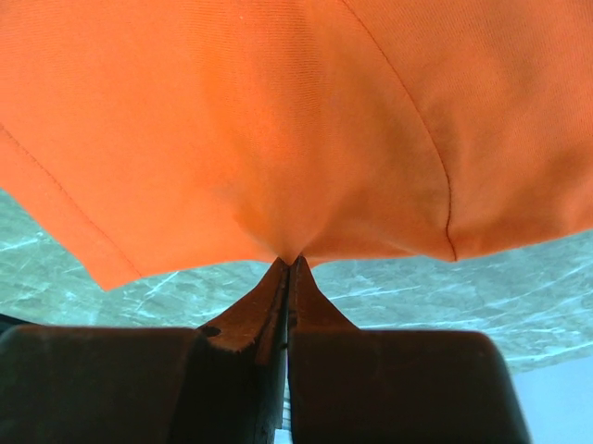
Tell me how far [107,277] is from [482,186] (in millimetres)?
173

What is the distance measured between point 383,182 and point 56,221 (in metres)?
0.14

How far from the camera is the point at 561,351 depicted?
290 millimetres

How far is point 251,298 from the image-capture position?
9.8cm

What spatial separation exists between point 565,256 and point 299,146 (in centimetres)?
15.9

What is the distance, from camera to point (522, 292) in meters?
0.22

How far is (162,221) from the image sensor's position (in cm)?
15.5

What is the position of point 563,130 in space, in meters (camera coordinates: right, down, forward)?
(0.090, -0.031, 0.124)

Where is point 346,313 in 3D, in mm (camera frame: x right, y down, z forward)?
(27, 58, 226)

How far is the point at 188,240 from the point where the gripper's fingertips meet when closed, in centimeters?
5.0

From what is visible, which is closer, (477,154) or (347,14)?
(347,14)

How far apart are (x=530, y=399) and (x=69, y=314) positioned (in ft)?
1.28

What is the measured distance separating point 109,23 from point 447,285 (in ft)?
0.64

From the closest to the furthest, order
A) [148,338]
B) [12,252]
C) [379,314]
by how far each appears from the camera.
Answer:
1. [148,338]
2. [12,252]
3. [379,314]

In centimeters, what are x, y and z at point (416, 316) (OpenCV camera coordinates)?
(7.2, 6.2, 23.3)

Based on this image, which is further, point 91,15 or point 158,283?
point 158,283

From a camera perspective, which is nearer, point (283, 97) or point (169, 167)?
point (283, 97)

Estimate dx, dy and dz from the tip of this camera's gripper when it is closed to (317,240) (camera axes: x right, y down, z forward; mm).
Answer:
(11, -10, 7)

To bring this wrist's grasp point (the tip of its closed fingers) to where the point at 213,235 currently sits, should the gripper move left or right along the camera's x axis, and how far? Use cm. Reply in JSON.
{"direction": "left", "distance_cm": 3.5}

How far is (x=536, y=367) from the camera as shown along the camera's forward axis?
31.7 centimetres

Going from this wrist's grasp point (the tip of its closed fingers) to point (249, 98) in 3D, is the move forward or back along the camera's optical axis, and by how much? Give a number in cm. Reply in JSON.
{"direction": "back", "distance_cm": 3.7}

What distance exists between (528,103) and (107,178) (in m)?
0.15

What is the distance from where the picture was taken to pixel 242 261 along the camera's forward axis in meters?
0.18

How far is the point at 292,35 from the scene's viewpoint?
99 mm

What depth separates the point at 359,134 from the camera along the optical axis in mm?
125

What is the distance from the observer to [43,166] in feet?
0.43

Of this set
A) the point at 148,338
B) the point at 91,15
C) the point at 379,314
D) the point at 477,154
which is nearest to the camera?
the point at 148,338
